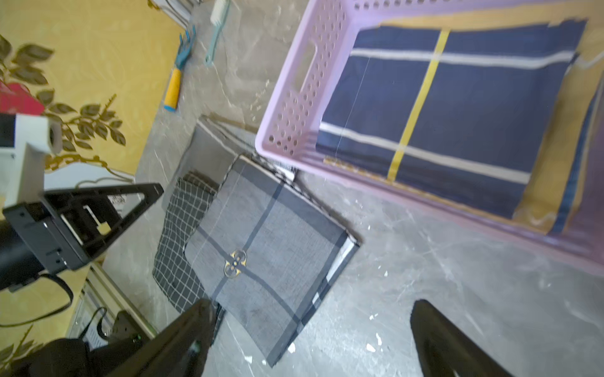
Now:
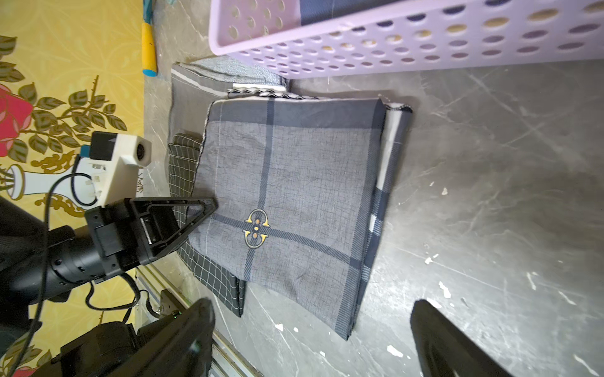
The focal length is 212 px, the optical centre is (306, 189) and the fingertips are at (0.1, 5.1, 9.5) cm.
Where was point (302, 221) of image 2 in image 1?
[271, 273]
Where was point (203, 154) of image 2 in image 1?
[220, 190]
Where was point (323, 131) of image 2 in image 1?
[307, 225]
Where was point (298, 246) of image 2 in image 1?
[261, 288]
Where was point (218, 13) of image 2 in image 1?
[267, 124]
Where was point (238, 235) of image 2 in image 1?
[220, 262]
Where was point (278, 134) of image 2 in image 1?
[277, 207]
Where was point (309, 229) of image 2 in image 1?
[273, 280]
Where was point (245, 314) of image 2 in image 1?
[216, 344]
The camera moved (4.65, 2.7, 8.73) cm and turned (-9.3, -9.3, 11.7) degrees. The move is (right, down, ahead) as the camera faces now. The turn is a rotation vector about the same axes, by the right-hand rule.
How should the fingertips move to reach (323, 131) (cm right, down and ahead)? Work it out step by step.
Match in image 1: (307, 225)
Lens distortion: small, but non-square pixels can throw off triangulation
Depth by eye ≈ 19.9 cm
Right of the camera ≈ 1.5 cm
Down from the camera ≈ -5.0 cm
Offset = (right, down, depth) - fingertips = (1.5, -5.0, 19.9) - (0.1, 5.1, 9.5) = (1.4, -10.1, 10.4) cm
Between the fingers? no
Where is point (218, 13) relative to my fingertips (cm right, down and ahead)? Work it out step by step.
Match in image 1: (267, 124)
Lens distortion: small
With the camera's turn undone = (267, 124) rotated by (9.3, 9.3, -11.7) degrees = (284, 93)
Disparity in y = 93 - 13 = 80 px
Pixels from centre = 93 - 189 = -96 px
Depth = (focal length × move down - pixels from centre × move ahead) / disparity = (212 × 2.7 - (-96) × 8.73) / 80 = (572.4 - (-838.08)) / 80 = 1410.48 / 80 = 17.6 cm
Right of the camera ≈ -7.4 cm
Down from the camera ≈ -13.6 cm
Offset = (right, down, depth) - fingertips = (-7.4, -13.6, 17.6) - (0.1, 5.1, 9.5) = (-7.5, -18.7, 8.1) cm
Between the fingers? no
